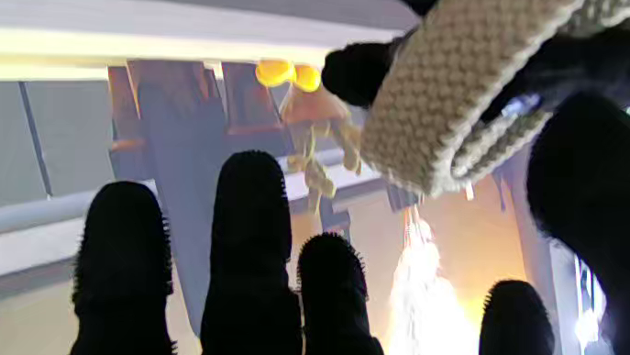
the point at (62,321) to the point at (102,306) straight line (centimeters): 30
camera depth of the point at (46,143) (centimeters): 38
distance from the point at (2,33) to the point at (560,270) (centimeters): 111
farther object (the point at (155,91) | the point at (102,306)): point at (155,91)
